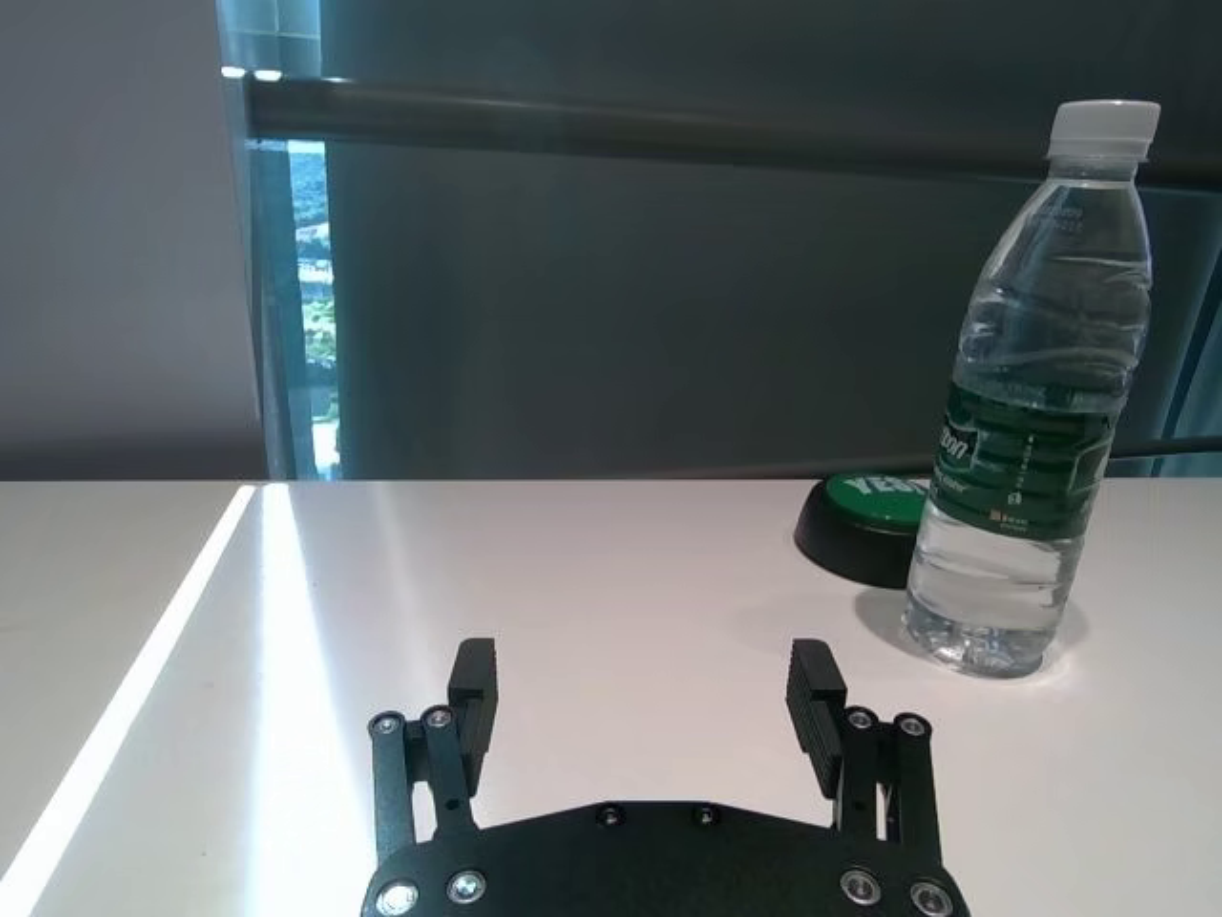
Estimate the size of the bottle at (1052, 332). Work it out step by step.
Real size: about 21.7 cm
Edge pixels: (953, 667), (1122, 102)
Size in pixels = sqrt((1122 - 953)^2 + (667 - 102)^2) = 590 px
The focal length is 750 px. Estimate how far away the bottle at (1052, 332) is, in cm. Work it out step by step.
Distance = focal length * real size / size in pixels = 750 * 21.7 / 590 = 27.6 cm
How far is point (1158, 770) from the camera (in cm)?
26.6
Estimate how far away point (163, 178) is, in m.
0.42
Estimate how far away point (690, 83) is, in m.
0.84
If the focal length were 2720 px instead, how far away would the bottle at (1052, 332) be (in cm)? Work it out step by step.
Distance = focal length * real size / size in pixels = 2720 * 21.7 / 590 = 100.0 cm
